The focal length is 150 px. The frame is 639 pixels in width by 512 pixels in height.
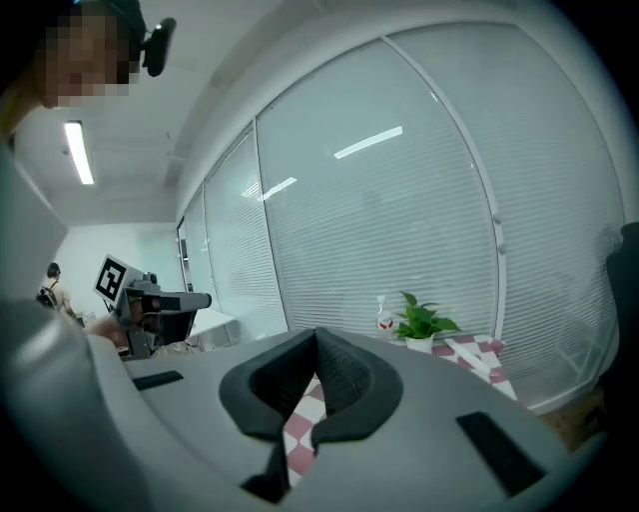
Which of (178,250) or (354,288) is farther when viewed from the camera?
(178,250)

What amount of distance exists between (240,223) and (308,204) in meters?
0.65

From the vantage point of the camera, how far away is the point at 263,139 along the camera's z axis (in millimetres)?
926

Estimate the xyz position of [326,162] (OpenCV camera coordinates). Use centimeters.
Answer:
(4.3, -46.6, 69.8)

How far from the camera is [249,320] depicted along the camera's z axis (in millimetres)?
1171

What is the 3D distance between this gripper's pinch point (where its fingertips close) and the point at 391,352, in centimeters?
6.0

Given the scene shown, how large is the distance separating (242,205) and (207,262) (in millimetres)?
1004

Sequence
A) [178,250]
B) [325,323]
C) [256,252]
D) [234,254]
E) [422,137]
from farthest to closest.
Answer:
[178,250], [234,254], [256,252], [325,323], [422,137]

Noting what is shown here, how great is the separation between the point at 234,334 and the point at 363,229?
1.65 m

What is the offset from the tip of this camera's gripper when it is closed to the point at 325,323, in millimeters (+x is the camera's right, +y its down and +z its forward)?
(48, 335, 691)

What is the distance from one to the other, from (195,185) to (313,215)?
192.1 centimetres

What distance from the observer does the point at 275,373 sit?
0.06 m

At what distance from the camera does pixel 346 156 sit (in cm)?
64.3

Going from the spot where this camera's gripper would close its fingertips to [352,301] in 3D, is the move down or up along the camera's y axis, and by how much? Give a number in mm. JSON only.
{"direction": "down", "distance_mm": 178}

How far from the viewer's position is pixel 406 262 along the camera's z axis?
1.861 feet

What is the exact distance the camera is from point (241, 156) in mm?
1062

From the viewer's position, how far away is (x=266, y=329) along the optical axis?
1.06m

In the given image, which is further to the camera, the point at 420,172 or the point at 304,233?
the point at 304,233

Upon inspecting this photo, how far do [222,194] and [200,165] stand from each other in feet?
2.25

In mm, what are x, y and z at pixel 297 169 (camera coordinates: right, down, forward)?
(-124, -486, 796)

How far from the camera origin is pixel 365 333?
68.2 centimetres

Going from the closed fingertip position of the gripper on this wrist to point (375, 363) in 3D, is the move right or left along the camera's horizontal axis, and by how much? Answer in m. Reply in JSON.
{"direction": "right", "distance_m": 0.034}

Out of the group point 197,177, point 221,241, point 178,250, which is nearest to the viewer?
point 221,241

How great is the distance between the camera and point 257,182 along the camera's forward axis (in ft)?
3.16

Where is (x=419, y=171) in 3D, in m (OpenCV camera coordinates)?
(0.409, -0.334, 0.498)

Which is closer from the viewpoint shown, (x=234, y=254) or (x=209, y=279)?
(x=234, y=254)

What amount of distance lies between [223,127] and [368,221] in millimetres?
1612
